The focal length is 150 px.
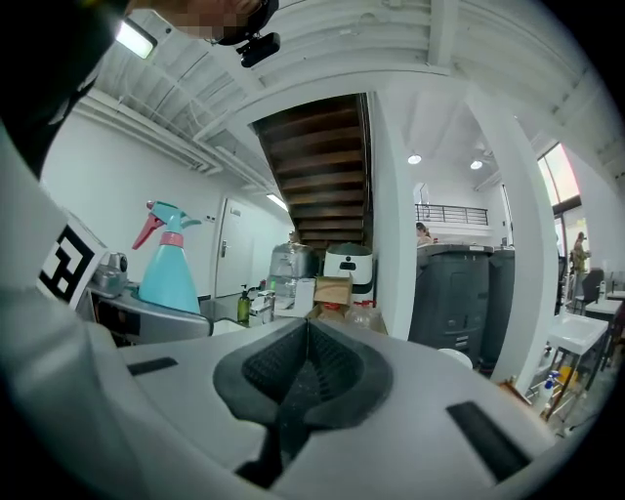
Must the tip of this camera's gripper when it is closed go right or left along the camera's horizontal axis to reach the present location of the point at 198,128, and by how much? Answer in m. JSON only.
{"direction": "left", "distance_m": 1.495}

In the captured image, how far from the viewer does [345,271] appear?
1442mm

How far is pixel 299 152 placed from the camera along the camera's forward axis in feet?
5.54

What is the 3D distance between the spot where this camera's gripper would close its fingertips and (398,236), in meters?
0.80

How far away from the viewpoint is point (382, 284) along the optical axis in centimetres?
124.9

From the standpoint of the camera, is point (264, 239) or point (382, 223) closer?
point (382, 223)

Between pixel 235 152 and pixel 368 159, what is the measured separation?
202.4cm

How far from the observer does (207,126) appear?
1.19m

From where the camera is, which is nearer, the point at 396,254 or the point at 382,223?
the point at 396,254

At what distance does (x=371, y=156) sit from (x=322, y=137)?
31.12 inches

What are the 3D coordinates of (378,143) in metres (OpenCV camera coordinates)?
(0.679, -1.060, 1.255)

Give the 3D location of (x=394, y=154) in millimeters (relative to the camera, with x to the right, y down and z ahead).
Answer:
(514, -576, 768)

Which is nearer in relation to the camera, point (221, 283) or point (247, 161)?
point (247, 161)

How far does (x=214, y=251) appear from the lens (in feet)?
7.98

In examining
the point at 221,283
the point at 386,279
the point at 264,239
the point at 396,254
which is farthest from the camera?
the point at 264,239

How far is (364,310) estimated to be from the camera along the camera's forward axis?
1083 millimetres

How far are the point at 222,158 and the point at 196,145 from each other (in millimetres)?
435

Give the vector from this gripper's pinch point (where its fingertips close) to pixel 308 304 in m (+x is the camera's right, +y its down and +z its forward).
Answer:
(-0.029, 0.462, 1.154)

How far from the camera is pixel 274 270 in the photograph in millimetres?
1788

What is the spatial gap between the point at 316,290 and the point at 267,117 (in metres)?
2.03

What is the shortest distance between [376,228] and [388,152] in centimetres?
120.4

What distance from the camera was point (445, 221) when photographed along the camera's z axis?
16.982ft

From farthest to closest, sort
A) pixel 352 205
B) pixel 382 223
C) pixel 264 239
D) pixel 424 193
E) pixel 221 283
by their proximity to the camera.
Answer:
pixel 424 193, pixel 264 239, pixel 221 283, pixel 352 205, pixel 382 223

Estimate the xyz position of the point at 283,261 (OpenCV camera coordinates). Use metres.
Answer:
(-0.349, 0.181, 1.782)

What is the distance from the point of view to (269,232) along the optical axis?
3.84 m

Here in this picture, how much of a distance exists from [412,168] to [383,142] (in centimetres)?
583.7

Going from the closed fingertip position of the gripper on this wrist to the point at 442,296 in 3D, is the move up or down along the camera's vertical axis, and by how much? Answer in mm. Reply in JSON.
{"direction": "down", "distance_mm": 249}
